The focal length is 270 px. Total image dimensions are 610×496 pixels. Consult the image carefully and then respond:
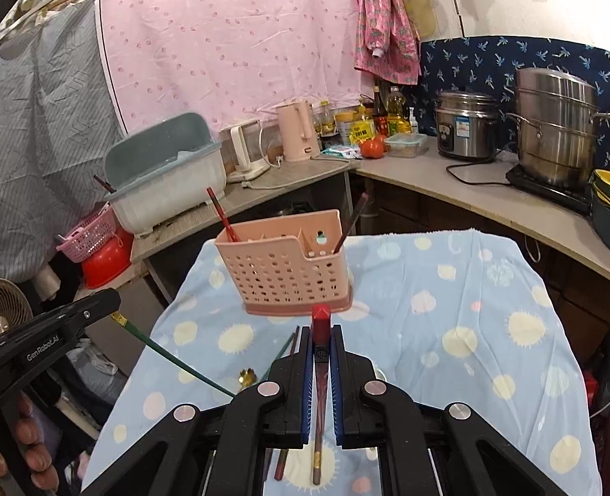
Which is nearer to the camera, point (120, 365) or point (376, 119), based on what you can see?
point (120, 365)

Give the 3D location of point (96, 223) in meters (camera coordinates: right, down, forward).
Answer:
(-0.717, -0.098, 0.730)

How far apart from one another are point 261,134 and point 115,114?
0.598 m

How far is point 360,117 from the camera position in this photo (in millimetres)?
1084

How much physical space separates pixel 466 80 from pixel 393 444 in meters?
1.328

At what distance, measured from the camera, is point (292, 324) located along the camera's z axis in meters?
0.421

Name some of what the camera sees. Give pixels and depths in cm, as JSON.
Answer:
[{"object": "red chopstick", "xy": [320, 318], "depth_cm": 10.3}, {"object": "pink perforated utensil holder", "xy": [286, 267], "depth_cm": 38.8}]

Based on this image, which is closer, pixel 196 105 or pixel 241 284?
pixel 241 284

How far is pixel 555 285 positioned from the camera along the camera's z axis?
50.6 centimetres

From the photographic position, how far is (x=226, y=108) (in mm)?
966

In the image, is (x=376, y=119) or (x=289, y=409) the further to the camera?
(x=376, y=119)

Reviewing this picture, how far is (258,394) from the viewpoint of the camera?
7.0 cm

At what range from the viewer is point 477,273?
0.395 metres

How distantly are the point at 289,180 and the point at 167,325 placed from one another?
590 mm

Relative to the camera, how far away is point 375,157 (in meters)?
1.001

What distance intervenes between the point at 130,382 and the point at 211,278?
273mm

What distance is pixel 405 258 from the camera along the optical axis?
0.476 meters

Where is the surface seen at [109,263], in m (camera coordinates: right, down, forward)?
(-0.674, 0.039, 0.760)
